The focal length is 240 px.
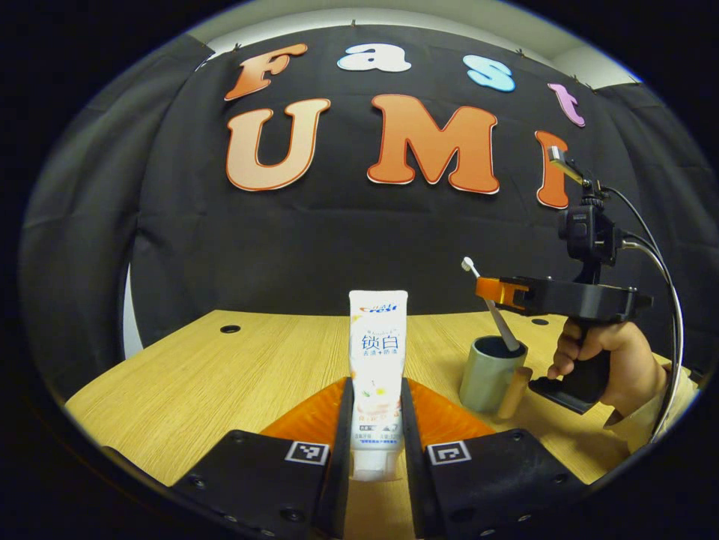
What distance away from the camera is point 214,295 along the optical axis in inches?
26.76

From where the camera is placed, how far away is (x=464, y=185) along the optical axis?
0.592 metres

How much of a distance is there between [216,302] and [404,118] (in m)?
0.857

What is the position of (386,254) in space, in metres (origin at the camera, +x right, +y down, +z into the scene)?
(0.074, -0.048, 0.651)

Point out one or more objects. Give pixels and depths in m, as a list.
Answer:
- counter (211,375): 0.333 m
- black cloth (316,240): 0.642 m

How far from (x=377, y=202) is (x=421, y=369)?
469mm

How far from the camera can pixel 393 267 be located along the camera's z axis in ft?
2.166

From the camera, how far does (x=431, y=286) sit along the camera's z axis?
674 millimetres

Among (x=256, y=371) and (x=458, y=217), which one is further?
(x=458, y=217)

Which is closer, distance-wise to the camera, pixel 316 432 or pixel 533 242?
pixel 316 432

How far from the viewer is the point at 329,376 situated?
0.388m

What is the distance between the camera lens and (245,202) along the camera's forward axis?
612 mm

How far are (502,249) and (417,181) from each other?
353 mm

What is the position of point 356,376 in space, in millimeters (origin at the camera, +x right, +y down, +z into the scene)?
(-3, 70, 127)

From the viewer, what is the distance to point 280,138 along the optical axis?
0.556 metres

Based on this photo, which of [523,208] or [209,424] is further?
[523,208]

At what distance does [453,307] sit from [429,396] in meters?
0.639

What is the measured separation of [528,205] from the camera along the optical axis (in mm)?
604
